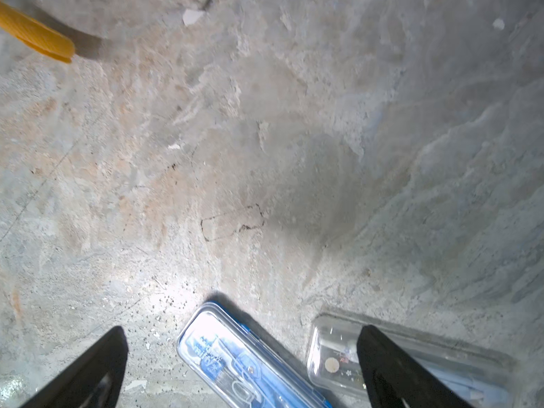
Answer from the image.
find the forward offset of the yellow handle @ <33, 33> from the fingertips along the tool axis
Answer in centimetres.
17 centimetres
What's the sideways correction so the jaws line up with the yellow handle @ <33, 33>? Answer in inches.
Left by 7 inches
